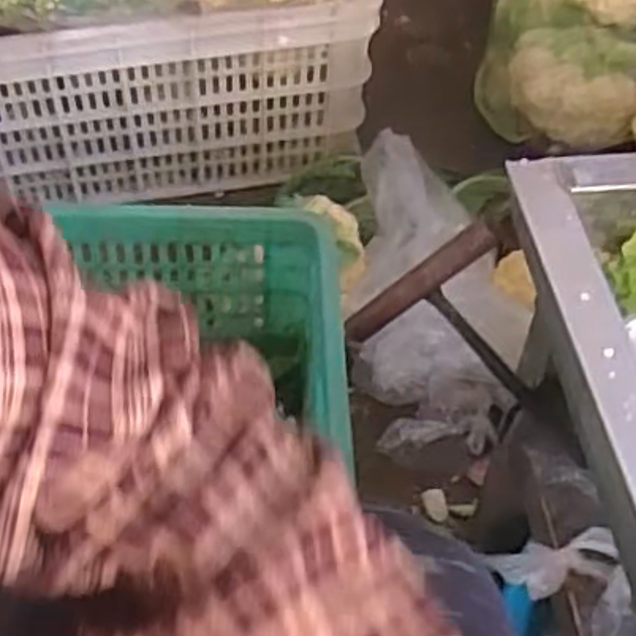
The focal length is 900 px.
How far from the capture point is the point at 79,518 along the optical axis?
0.290 meters

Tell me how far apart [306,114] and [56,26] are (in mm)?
326

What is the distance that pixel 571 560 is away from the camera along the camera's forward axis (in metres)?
0.616

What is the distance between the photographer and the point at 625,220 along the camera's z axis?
22.99 inches

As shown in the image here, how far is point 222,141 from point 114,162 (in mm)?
137

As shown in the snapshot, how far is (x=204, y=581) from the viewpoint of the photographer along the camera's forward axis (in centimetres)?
28.0

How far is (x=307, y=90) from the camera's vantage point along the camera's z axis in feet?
3.498

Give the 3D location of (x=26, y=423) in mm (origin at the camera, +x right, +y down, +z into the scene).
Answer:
(-87, 31, 257)

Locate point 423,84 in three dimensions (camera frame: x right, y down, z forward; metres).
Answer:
(0.140, -0.325, 1.269)

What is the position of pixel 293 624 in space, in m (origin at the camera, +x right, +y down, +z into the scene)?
(-0.009, 0.090, 0.271)

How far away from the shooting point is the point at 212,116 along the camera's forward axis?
42.12 inches

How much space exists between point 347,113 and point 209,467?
87.0 cm

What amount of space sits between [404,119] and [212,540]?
105.3cm

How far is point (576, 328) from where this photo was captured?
1.631 feet

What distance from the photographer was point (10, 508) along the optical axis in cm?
25.9

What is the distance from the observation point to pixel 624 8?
98.7cm

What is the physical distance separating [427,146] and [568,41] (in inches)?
10.99

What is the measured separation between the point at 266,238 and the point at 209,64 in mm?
307
